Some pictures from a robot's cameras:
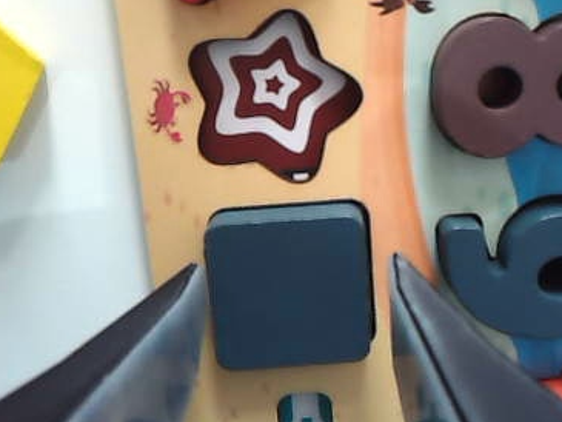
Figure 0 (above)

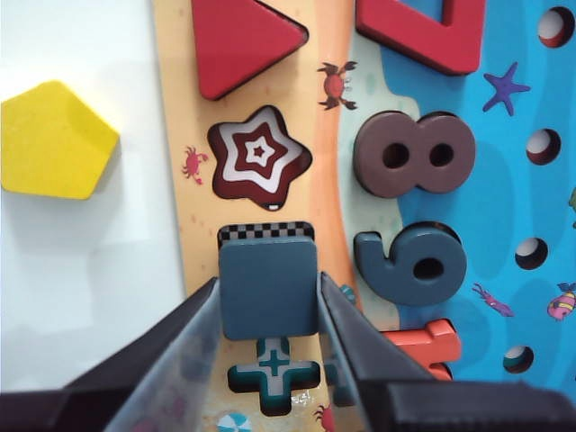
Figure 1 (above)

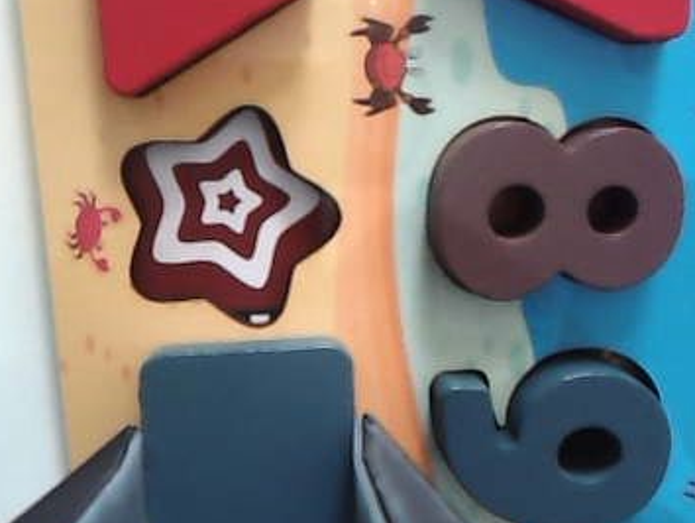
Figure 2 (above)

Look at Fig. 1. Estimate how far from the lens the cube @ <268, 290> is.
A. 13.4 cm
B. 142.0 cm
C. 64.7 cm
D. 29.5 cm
A
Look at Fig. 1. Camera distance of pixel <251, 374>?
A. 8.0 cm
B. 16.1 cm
B
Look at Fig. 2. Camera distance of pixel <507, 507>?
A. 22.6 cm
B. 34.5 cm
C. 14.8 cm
C
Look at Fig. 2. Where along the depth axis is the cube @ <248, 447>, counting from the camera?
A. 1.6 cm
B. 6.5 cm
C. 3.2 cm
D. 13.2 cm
D
